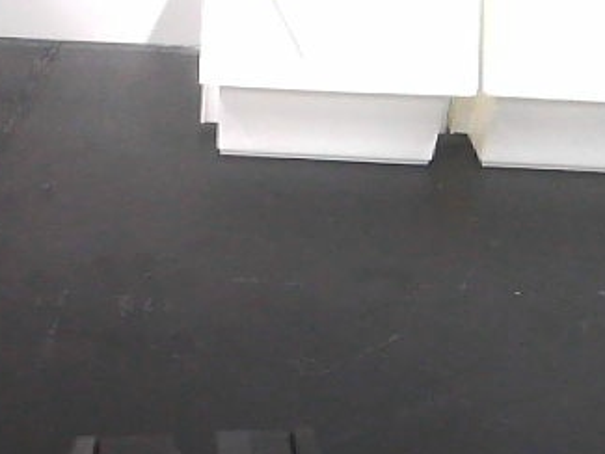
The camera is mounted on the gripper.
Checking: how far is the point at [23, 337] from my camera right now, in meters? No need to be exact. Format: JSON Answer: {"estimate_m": 0.38}
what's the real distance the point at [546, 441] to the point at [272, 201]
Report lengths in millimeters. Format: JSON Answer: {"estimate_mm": 206}
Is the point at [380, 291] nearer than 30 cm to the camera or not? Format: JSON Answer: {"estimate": false}
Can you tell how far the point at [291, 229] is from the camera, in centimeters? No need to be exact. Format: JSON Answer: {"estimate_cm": 49}
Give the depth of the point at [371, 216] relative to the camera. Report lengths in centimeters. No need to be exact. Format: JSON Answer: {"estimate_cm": 51}
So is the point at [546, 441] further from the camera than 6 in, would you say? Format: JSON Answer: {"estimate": true}
